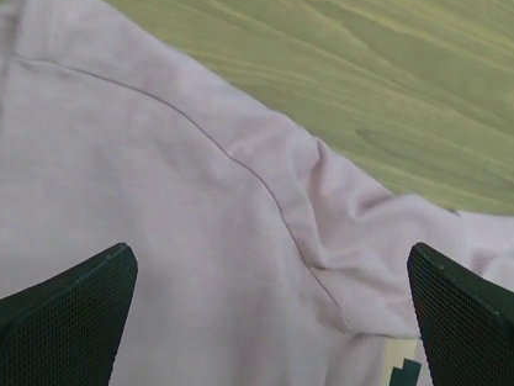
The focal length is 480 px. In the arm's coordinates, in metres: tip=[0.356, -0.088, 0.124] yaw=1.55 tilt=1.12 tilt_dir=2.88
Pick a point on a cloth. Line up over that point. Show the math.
Cloth: pixel (57, 136)
Spot straight below the gripper: (188, 266)
Offset right in the picture ≈ -0.062 m
Offset up in the picture ≈ 0.058 m
Picture right, in the arm's axes = (cos(yaw), sin(yaw)) = (cos(1.55), sin(1.55)) = (0.021, 1.000)
Picture up, in the arm's axes = (-sin(yaw), cos(yaw)) = (-1.000, 0.021)
Move = offset right * picture right + offset up * picture up = -0.062 * (0.021, 1.000) + 0.058 * (-1.000, 0.021) = (-0.059, -0.061) m
Target = tip + move = (0.356, -0.088) + (-0.059, -0.061) = (0.297, -0.149) m
Length of the move = sqrt((-0.059)^2 + (-0.061)^2) = 0.085 m
Already lined up (within 0.02 m)? 0.085 >= 0.02, so no
